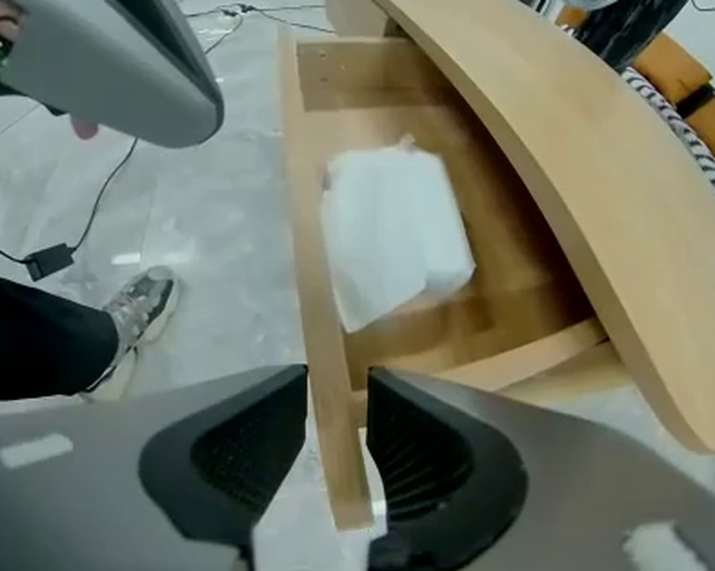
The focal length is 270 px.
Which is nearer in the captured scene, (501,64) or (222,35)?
(501,64)

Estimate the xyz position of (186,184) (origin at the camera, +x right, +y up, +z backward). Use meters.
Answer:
(-0.448, 0.251, -0.606)

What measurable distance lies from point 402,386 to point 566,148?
185 mm

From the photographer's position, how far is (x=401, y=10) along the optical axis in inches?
8.10

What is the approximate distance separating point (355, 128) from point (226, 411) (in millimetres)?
283

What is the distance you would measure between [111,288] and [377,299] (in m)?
0.665

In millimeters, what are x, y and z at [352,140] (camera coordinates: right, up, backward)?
(-4, 148, -257)

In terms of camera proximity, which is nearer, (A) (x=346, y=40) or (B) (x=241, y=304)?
(A) (x=346, y=40)

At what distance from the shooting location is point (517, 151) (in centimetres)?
14.3

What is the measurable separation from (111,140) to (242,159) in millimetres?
483

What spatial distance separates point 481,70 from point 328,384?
0.805 ft

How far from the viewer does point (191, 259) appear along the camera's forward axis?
55.7 cm

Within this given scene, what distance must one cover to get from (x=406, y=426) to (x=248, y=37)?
1531mm

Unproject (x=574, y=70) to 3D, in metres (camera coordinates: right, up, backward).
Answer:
(0.298, 0.268, -0.244)

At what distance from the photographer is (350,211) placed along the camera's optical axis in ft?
0.509

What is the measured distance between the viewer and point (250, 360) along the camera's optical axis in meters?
0.525

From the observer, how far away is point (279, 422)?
3.66 inches

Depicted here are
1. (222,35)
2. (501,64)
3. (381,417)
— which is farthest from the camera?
(222,35)

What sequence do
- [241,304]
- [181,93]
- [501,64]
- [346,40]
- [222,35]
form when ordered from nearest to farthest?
[181,93]
[501,64]
[346,40]
[241,304]
[222,35]

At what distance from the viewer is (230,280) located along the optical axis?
0.562 m

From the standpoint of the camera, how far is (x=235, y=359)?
52.0cm

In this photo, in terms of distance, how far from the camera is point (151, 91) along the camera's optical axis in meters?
0.051

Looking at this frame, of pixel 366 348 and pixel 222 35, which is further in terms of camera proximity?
pixel 222 35
